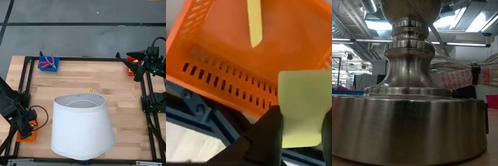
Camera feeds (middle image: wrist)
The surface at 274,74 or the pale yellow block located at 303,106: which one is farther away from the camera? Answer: the surface at 274,74
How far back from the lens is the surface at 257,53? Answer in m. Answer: 0.246 m
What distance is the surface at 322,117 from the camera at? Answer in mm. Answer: 97 mm
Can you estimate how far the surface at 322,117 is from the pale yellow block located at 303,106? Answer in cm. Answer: 1.0 cm
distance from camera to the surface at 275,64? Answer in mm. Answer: 253 mm
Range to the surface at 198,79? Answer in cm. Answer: 21.4 cm
